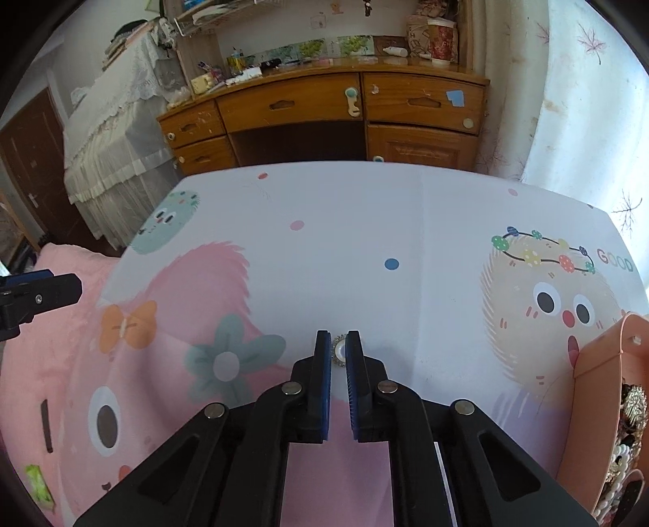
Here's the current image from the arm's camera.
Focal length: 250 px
Is the point at (135, 313) more than 20 inches from where the picture was taken? Write 1 for yes and 0 for no.
0

Roughly how far is the point at (464, 323) from the desk at (365, 227) in the actual scene? Round it.
4 inches

Range to the point at (390, 71)? Round it.
19 inches

Find the distance between the point at (432, 174) and the camera. Round it.
10 inches

What depth would a depth sensor at the camera report for the desk at (365, 227)? Round it.
8 inches

